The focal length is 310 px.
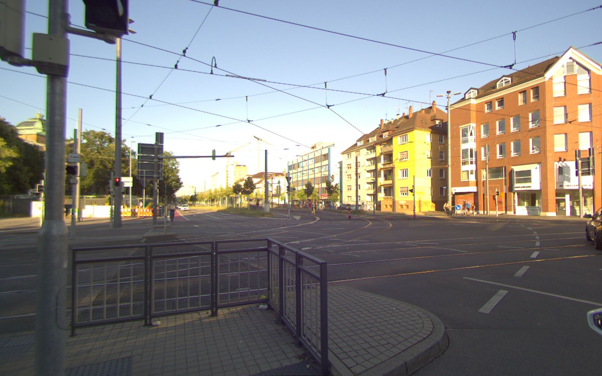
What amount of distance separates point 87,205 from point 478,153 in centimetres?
5435

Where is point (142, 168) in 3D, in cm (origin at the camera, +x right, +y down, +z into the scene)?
(-1268, -163, 2440)

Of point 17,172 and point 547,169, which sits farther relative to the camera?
point 17,172

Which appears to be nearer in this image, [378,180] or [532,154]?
[532,154]

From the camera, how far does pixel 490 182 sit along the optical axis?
147 ft

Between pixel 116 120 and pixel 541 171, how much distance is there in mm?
46318

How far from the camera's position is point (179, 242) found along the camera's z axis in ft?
38.6

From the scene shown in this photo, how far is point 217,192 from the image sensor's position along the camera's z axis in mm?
75886

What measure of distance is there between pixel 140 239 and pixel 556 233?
18.3 metres

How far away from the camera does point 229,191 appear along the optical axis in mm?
67078

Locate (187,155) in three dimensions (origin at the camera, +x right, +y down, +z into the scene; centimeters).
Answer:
(-955, -277, 2536)

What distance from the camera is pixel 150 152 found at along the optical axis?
24728 millimetres

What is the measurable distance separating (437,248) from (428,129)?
53.7 meters

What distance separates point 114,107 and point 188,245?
54.7 feet

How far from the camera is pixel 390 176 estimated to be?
66606 mm

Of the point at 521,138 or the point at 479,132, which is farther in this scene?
the point at 479,132

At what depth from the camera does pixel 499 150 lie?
48.1 m

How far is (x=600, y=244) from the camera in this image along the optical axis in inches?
381

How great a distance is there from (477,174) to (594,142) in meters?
13.3

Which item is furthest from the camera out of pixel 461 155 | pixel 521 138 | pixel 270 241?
pixel 461 155

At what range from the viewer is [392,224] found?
20256 millimetres

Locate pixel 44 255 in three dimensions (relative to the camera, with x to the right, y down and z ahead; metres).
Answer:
(-7.56, 1.83, 9.01)

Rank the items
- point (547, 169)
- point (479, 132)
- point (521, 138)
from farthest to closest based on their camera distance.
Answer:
point (479, 132) → point (521, 138) → point (547, 169)
